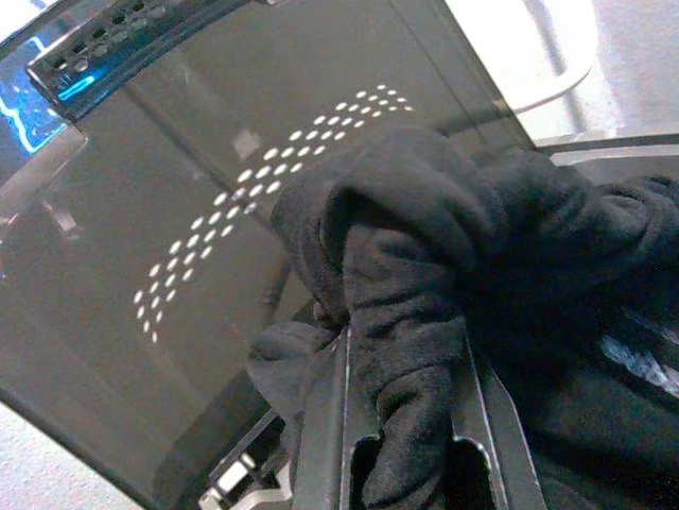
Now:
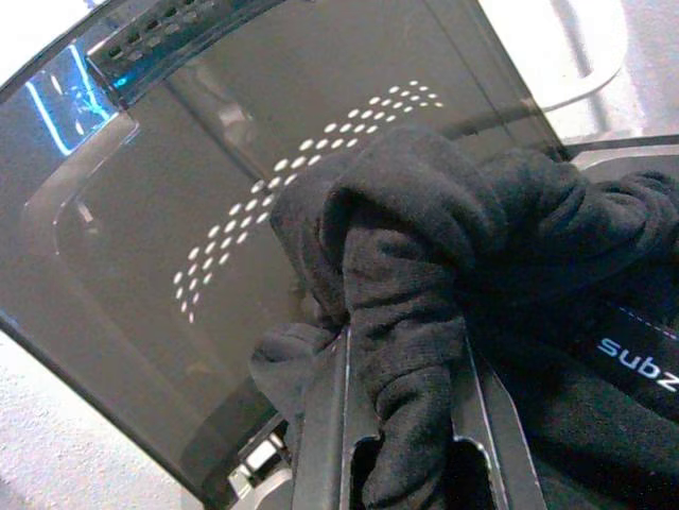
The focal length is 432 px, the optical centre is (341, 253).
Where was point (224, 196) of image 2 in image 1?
[189, 207]
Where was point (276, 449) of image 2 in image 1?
[248, 470]
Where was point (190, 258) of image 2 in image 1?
[151, 276]
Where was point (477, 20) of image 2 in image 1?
[446, 21]
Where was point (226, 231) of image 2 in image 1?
[189, 245]
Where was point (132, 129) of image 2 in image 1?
[81, 143]
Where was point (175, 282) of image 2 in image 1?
[136, 301]
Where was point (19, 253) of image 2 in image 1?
out of view
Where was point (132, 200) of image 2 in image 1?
[85, 216]
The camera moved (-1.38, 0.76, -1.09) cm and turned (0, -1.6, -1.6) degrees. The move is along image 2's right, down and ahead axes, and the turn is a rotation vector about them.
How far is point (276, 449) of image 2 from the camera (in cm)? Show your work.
Same point in image 1: (248, 470)
Lens distortion: small
Corrected for the turn = (248, 470) rotated by (0, 1.6, 1.6) degrees = (255, 466)
Shift in x = 255 − 276 = -21 px
Pixels from centre = 255 − 341 = -86 px
Depth = (focal length × move right − pixels from centre × move ahead) / shift = (432 × (-1.38) − (-86) × (-1.09)) / (-21) = (-596.16 − 93.74) / (-21) = -689.9 / (-21) = 32.9 cm
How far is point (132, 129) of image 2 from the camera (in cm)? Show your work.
Same point in image 1: (81, 143)
Lens distortion: small
Corrected for the turn = (81, 143) rotated by (0, 1.6, 1.6) degrees = (100, 138)
Shift in x = 100 − 132 = -32 px
Pixels from centre = 100 − 341 = -241 px
Depth = (focal length × move right − pixels from centre × move ahead) / shift = (432 × (-1.38) − (-241) × (-1.09)) / (-32) = (-596.16 − 262.69) / (-32) = -858.85 / (-32) = 26.8 cm
